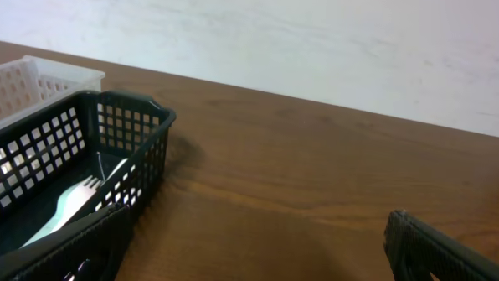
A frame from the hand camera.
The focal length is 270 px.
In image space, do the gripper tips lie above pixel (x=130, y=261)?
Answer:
Yep.
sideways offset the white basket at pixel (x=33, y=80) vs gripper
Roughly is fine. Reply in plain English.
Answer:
The TCP must translate sideways to align with the white basket at pixel (x=33, y=80), by 31 cm left.
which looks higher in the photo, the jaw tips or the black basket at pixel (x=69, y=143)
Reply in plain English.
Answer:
In the photo, the black basket at pixel (x=69, y=143) appears higher than the jaw tips.
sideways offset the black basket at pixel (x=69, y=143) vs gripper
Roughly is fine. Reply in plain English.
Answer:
The TCP must translate sideways to align with the black basket at pixel (x=69, y=143), by 22 cm left.
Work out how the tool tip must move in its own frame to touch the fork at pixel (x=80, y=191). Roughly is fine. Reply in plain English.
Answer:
In the gripper's own frame, the offset from the fingertips to the fork at pixel (x=80, y=191) is 19 cm left, 11 cm down and 16 cm forward.
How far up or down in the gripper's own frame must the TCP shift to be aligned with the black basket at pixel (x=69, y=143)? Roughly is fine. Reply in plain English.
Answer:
The gripper's vertical error to the black basket at pixel (x=69, y=143), expressed in its own frame, is 7 cm down.
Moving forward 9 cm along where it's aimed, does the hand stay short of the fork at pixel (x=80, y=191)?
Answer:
yep
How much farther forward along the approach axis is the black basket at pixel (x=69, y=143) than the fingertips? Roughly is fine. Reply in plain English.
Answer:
The forward offset of the black basket at pixel (x=69, y=143) from the gripper's fingertips along the tool axis is 20 cm.
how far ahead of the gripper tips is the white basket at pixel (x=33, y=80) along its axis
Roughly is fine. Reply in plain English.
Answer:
For the fingertips to be even with the white basket at pixel (x=33, y=80), the arm must advance 29 cm.
